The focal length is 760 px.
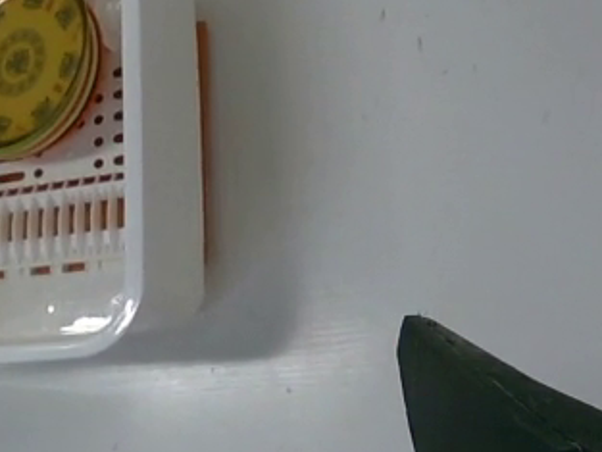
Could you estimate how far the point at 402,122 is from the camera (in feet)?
1.82

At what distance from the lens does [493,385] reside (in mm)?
107

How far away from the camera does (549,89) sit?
0.53 m

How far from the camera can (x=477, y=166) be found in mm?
537

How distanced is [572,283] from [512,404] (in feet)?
1.43

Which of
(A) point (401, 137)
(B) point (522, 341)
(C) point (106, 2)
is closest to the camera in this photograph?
(B) point (522, 341)

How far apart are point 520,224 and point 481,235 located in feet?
0.08

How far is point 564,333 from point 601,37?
0.20 meters

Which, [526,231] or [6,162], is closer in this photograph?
[526,231]

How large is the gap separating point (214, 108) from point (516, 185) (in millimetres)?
232

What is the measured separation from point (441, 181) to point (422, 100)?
61 millimetres

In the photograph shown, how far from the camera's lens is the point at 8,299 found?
1.930 feet

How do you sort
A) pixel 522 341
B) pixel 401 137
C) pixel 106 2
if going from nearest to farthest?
1. pixel 522 341
2. pixel 401 137
3. pixel 106 2

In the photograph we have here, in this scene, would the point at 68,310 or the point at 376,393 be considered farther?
the point at 68,310

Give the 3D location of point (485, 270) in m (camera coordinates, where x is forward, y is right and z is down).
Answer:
(0.524, 0.122, 0.030)

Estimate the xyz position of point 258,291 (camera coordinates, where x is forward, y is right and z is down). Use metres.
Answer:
(0.563, -0.033, 0.049)

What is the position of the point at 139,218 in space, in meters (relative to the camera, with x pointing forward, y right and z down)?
(0.415, -0.090, -0.004)

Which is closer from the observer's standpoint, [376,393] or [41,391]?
[376,393]

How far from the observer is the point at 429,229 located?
53.8 cm

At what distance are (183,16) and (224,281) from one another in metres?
0.20

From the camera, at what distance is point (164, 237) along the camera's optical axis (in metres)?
0.45

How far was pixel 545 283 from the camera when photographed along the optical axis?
1.684ft

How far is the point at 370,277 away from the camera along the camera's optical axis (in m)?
0.54
